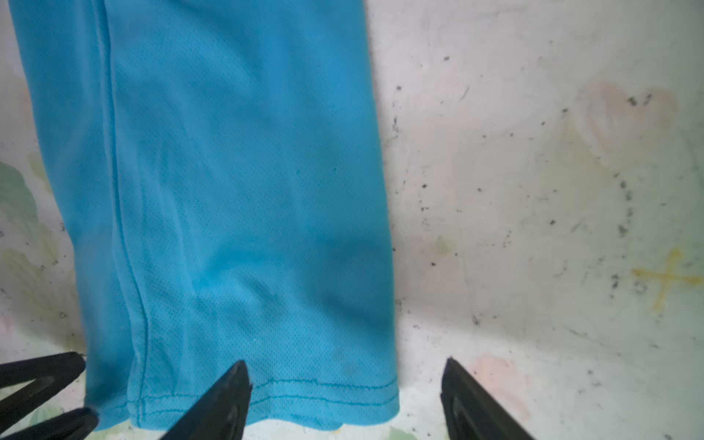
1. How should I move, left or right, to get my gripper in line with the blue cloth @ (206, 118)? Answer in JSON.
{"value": "left"}
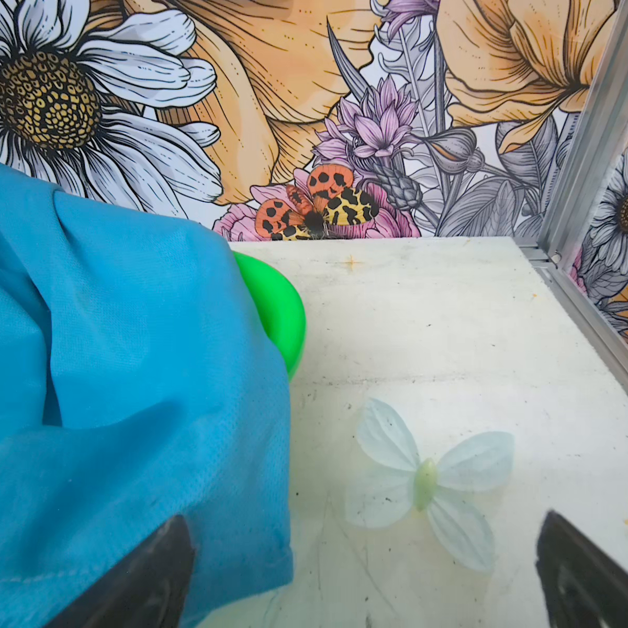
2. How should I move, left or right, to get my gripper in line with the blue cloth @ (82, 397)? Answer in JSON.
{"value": "left"}
